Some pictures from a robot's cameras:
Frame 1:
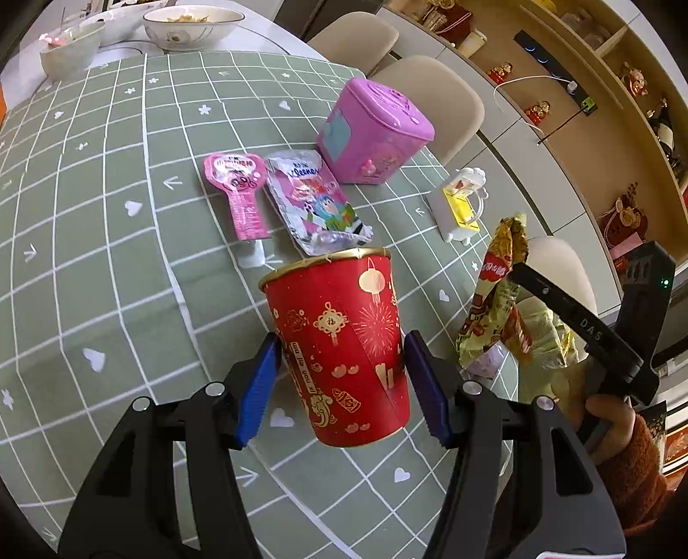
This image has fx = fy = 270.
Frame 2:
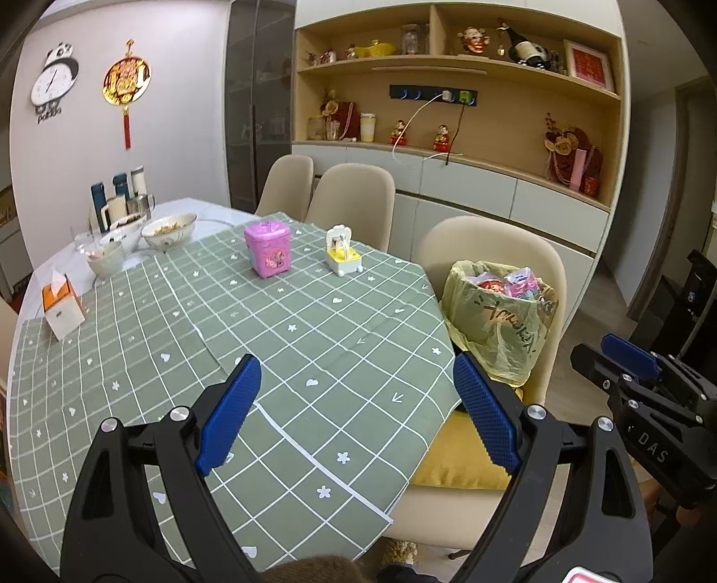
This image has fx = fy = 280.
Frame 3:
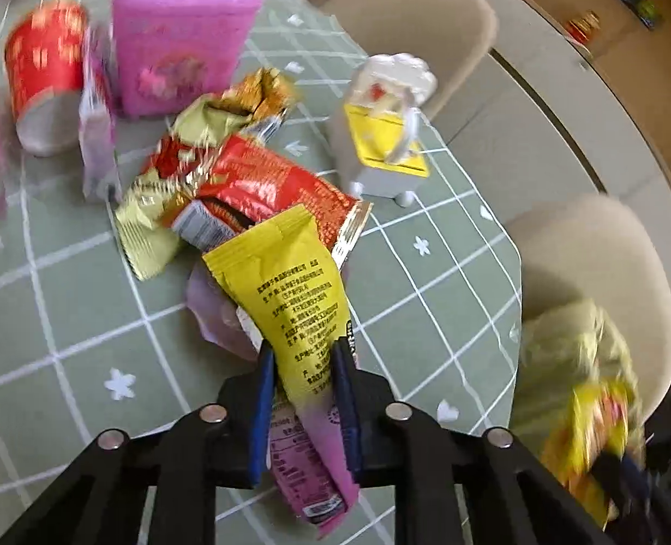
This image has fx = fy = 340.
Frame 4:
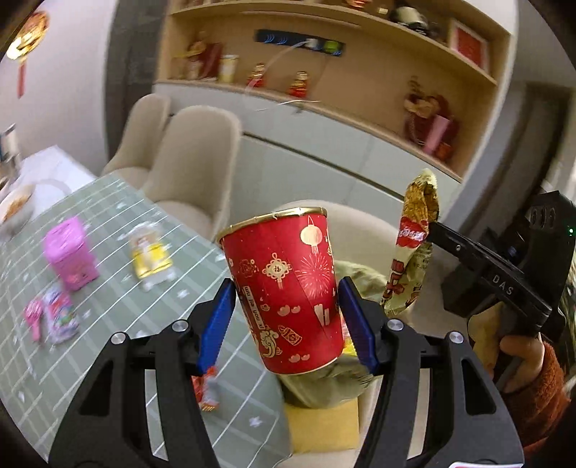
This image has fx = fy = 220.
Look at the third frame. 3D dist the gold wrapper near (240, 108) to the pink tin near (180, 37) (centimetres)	5.6
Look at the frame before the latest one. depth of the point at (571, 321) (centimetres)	23.8
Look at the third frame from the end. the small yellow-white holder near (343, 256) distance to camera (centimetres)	55.1
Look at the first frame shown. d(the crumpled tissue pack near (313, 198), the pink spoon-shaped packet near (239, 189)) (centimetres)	6.2
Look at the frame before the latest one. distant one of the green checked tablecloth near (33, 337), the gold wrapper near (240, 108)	gold wrapper
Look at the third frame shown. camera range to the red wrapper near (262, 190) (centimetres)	14.2
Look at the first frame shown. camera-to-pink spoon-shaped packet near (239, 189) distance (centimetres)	17.6
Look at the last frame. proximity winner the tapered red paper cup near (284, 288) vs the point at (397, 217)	tapered red paper cup near (284, 288)
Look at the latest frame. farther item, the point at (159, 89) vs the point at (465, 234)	point at (465, 234)
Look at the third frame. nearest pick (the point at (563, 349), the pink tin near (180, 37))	pink tin near (180, 37)
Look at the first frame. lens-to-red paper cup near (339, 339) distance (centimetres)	9.8
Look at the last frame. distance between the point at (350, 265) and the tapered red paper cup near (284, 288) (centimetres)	33.1
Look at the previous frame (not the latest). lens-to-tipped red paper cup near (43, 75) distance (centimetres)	9.9
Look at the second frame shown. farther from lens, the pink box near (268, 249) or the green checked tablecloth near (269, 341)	pink box
